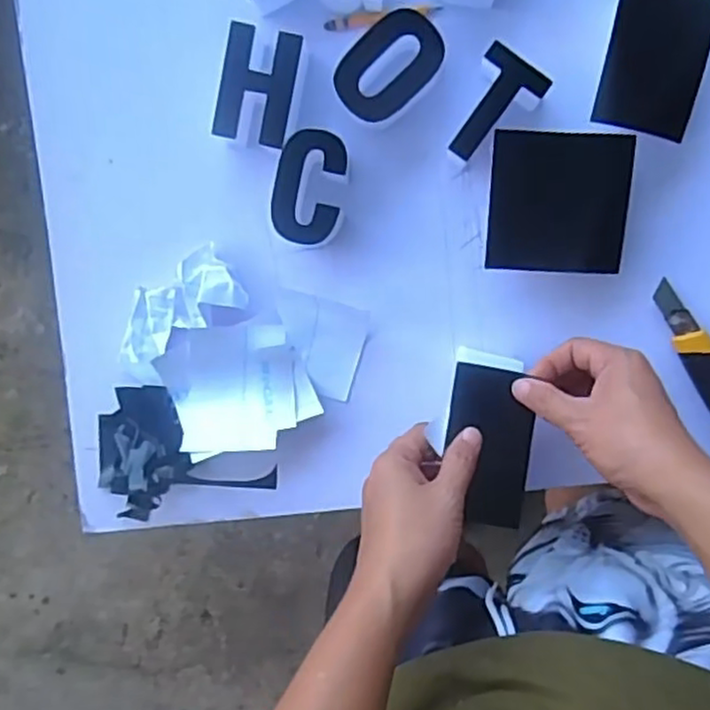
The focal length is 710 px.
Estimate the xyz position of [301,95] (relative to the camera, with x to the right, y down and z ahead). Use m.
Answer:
(-0.041, -0.205, 0.562)

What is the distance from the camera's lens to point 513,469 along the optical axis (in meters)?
0.504

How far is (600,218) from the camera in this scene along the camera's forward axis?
0.519 meters

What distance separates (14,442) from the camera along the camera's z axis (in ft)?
4.567

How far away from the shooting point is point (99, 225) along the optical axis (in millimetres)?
584

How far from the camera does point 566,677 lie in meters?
0.446

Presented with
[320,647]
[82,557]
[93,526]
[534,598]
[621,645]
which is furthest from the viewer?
[82,557]

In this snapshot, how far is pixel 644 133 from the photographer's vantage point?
0.527 meters

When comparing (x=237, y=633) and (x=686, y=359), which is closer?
(x=686, y=359)

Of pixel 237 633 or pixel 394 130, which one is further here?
pixel 237 633

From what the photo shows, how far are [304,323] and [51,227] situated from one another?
0.216 meters

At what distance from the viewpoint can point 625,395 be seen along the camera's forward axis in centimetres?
43.8

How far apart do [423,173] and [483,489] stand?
251mm

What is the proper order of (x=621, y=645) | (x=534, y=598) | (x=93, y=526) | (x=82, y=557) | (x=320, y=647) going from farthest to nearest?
(x=82, y=557) > (x=93, y=526) > (x=534, y=598) > (x=621, y=645) > (x=320, y=647)

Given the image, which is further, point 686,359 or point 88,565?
point 88,565

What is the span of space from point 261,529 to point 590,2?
3.579 feet

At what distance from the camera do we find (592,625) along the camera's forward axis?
1.659ft

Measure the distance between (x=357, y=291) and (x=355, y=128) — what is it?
129mm

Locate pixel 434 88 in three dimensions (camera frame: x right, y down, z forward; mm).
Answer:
(63, -209, 551)

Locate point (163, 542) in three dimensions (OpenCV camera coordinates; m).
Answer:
(-0.365, 0.359, 1.381)

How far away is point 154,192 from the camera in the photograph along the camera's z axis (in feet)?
1.923

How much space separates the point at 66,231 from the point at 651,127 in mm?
461

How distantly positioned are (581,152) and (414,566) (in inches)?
12.45
